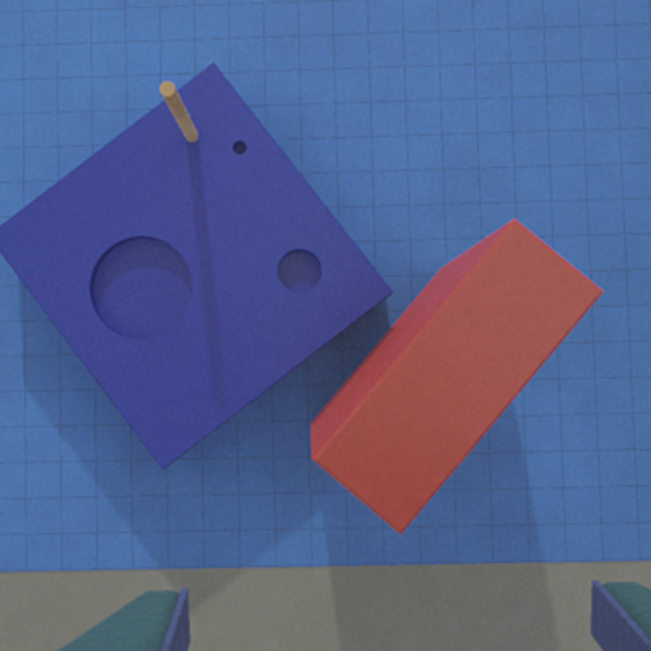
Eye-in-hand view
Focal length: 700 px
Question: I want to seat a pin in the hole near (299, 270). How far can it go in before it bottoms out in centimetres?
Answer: 0.5

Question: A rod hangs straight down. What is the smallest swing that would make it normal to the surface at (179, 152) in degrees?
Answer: 0

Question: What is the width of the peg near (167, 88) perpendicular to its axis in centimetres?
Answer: 0.4

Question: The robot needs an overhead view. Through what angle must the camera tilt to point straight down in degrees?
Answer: 3

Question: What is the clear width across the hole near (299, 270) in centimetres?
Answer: 1.4

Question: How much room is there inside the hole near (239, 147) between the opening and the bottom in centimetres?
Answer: 0.5

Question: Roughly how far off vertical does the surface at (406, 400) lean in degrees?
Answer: 90

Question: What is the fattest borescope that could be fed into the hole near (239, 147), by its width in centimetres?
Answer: 0.5

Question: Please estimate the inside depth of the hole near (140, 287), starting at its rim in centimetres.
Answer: 0.5

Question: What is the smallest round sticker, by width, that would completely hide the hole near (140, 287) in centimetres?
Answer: 3.4

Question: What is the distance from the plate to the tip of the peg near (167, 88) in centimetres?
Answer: 4.0

